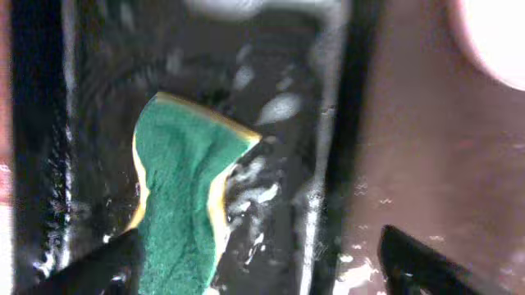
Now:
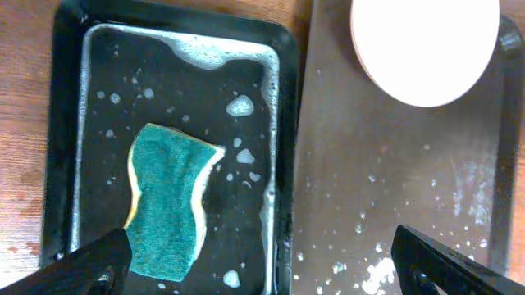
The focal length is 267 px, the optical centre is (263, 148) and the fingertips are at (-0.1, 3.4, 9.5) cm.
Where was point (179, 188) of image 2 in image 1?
[195, 187]
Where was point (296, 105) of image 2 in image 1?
[364, 81]
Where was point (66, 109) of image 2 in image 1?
[40, 68]
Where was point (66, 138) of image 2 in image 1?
[42, 107]
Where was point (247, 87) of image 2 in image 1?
[293, 51]
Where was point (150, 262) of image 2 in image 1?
[157, 281]
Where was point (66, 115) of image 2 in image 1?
[40, 77]
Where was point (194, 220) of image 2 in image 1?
[211, 228]
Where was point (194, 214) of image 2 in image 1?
[212, 219]
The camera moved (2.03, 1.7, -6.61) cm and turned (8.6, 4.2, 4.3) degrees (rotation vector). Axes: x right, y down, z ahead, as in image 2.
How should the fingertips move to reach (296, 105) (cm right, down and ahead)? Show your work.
In image 1: (364, 81)
Lens distortion: small
Without the rotation = (364, 81) rotated by (-8.6, -4.2, -4.3) degrees = (336, 117)
Disparity in x = 336 - 296 = 40 px
Pixels from centre = 336 - 263 = 73 px
Depth = (focal length * move right - pixels from centre * move ahead) / disparity = (267 * 2.03 - 73 * (-6.61)) / 40 = (542.01 - (-482.53)) / 40 = 1024.54 / 40 = 25.6 cm
Right of the camera = (x - centre x) * depth / focal length = (296 - 263) * 25.6 / 267 = 3.2 cm
Down from the camera = (y - centre y) * depth / focal length = (105 - 148) * 25.6 / 267 = -4.1 cm
From the fingertips = (right, down, depth) - fingertips = (3.2, -4.1, 25.6) - (-0.1, 3.4, 9.5) = (3.3, -7.5, 16.1) cm
Between the fingers? no
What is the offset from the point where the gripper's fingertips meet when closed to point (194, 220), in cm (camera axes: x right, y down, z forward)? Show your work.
In image 1: (211, 228)
Lens distortion: small
Without the rotation = (211, 228) rotated by (-8.6, -4.2, -4.3) degrees = (195, 281)
Disparity in y = 281 - 220 = 61 px
Pixels from centre = 281 - 148 = 133 px
Depth = (focal length * move down - pixels from centre * move ahead) / disparity = (267 * 1.7 - 133 * (-6.61)) / 61 = (453.9 - (-879.13)) / 61 = 1333.03 / 61 = 21.9 cm
Right of the camera = (x - centre x) * depth / focal length = (194 - 263) * 21.9 / 267 = -5.7 cm
Down from the camera = (y - centre y) * depth / focal length = (220 - 148) * 21.9 / 267 = 5.9 cm
From the fingertips = (right, down, depth) - fingertips = (-5.7, 5.9, 21.9) - (-0.1, 3.4, 9.5) = (-5.6, 2.5, 12.4) cm
Between the fingers? no
